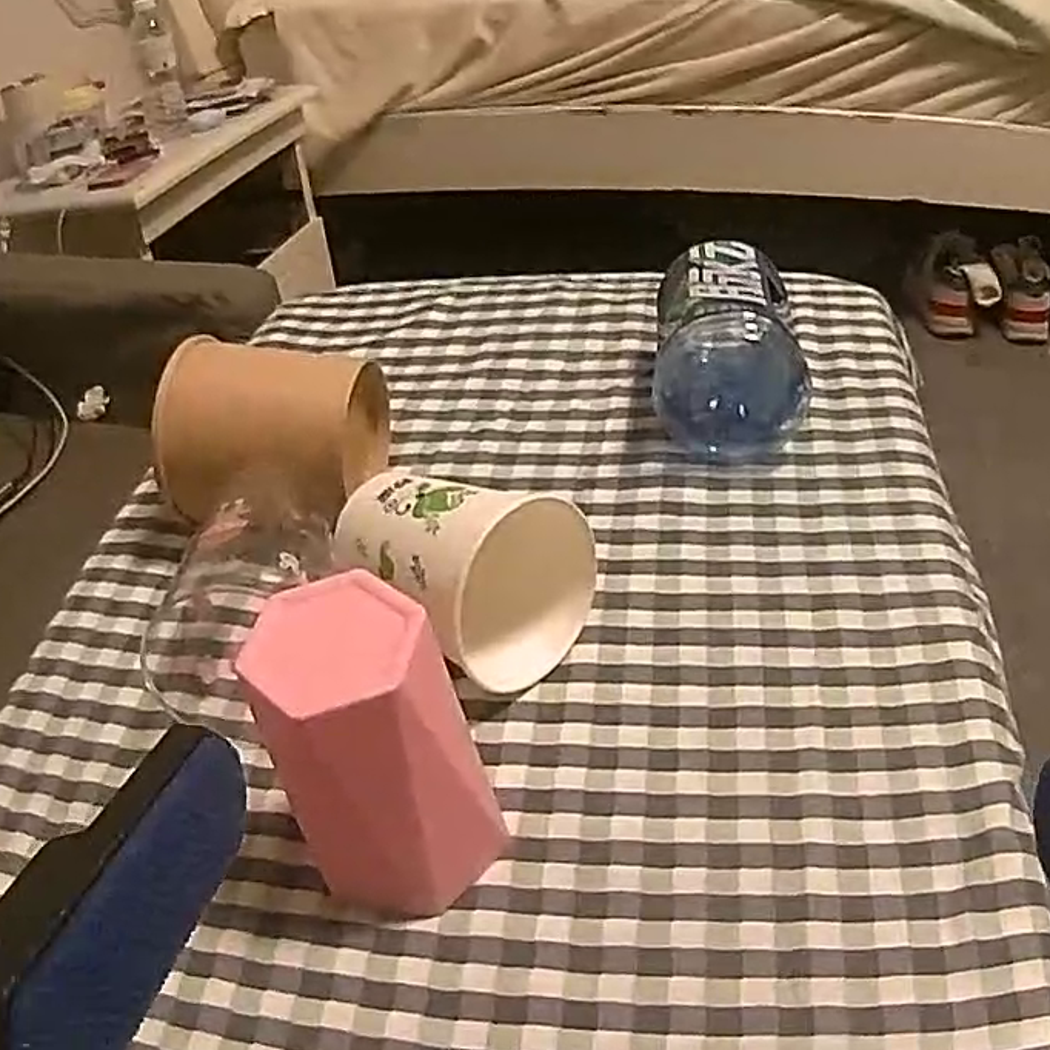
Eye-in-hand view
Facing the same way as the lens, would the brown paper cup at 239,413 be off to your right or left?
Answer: left
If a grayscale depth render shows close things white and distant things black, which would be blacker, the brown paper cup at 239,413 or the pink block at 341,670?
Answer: the brown paper cup
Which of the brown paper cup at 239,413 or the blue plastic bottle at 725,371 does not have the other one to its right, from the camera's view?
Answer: the blue plastic bottle
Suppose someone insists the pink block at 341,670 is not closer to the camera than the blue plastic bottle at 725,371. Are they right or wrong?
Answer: wrong
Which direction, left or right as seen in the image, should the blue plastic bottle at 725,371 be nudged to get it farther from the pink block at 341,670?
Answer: right
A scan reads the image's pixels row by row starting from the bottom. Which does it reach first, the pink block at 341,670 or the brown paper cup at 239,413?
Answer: the pink block
